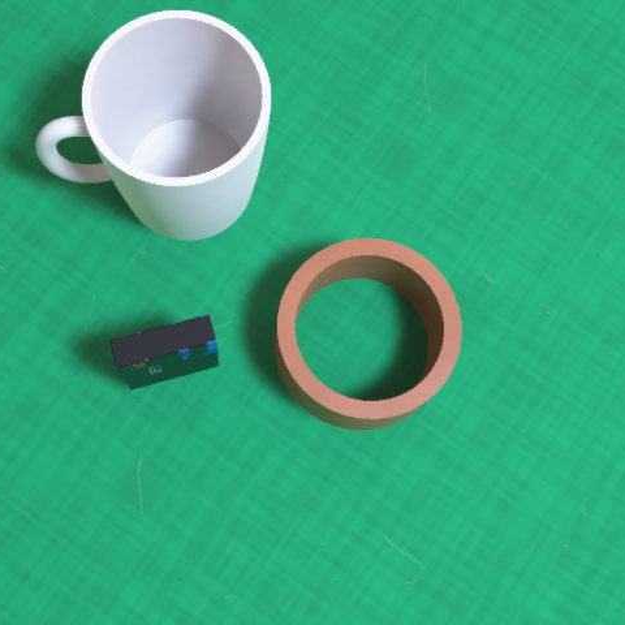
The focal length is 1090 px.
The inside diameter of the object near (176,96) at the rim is 81 mm.
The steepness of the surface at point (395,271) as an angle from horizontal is 90°.
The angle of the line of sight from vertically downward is 13°.
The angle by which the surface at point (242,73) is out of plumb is 2°.
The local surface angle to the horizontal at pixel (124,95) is 86°.
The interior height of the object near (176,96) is 106 mm.
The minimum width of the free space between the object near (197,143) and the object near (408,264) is 47 mm.
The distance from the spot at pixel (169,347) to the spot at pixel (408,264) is 131 mm.
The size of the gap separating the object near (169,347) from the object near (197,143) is 53 mm.
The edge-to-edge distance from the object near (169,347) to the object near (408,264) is 31 mm.
